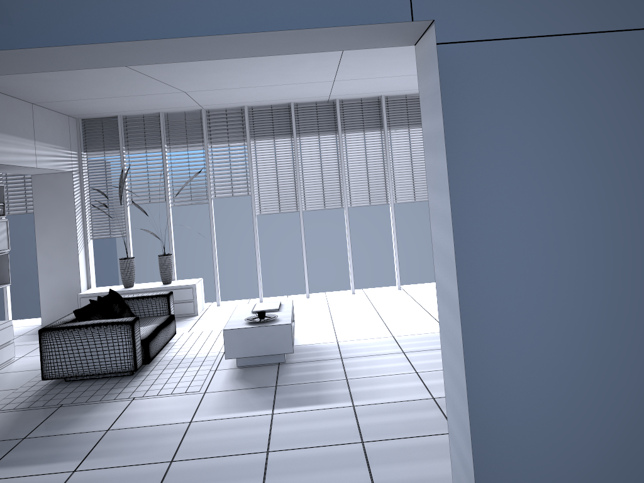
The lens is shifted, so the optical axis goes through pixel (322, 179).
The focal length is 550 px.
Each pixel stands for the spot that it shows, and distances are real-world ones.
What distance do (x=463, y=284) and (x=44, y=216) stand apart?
293 inches

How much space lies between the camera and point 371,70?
680 cm

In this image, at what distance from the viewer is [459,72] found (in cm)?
247

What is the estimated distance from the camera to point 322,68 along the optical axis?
6.48 metres

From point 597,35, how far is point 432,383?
119 inches

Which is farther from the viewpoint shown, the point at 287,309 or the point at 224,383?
the point at 287,309

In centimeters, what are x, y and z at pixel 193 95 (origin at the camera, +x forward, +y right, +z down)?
(751, -174, -114)

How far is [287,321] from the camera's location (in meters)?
5.36

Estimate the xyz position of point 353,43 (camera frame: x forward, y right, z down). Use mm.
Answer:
(2350, 135, -577)

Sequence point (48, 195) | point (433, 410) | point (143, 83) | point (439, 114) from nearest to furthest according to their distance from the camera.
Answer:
point (439, 114) → point (433, 410) → point (143, 83) → point (48, 195)

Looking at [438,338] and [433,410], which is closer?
[433,410]

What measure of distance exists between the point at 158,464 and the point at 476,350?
87.6 inches

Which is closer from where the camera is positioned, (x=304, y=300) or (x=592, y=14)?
(x=592, y=14)

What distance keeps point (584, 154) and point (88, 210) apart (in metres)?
7.91

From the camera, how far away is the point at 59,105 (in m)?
7.44

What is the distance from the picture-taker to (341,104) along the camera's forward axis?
8.81 m

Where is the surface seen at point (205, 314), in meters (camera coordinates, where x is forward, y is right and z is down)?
(7.99, -1.67, 1.94)

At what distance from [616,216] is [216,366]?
410 cm

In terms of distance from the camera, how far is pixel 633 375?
246cm

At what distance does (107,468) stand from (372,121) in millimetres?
6370

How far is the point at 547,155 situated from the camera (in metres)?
2.47

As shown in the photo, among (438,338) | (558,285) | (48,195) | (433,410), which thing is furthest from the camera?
(48,195)

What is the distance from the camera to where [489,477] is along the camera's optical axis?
2425 millimetres
